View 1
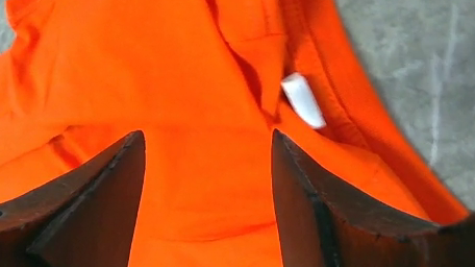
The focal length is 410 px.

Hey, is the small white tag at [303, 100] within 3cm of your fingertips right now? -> Nope.
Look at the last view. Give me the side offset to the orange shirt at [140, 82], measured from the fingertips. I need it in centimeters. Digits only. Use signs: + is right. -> -4.1
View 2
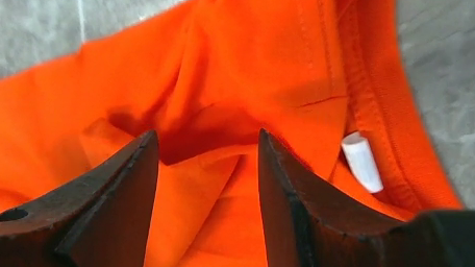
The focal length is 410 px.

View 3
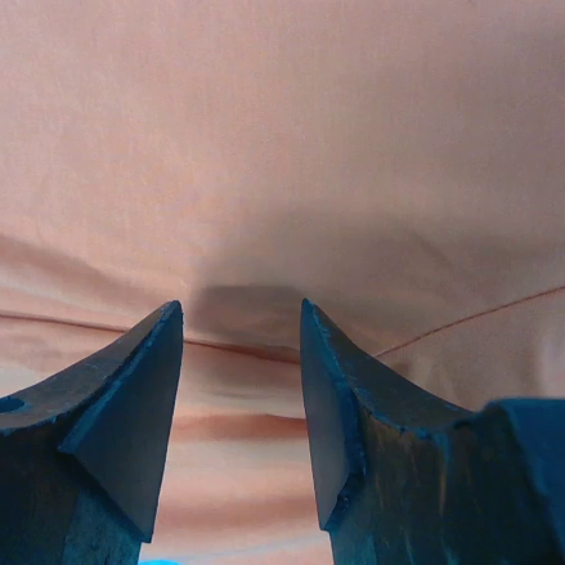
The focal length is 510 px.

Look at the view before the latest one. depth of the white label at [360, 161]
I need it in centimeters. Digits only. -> 18.1
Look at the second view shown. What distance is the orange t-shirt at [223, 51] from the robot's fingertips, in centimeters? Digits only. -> 5.1
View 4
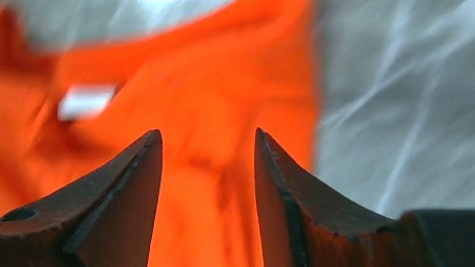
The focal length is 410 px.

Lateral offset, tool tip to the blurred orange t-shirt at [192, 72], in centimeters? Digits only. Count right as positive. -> -0.9
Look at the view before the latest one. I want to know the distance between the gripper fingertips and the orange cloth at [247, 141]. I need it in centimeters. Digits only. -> 5.1
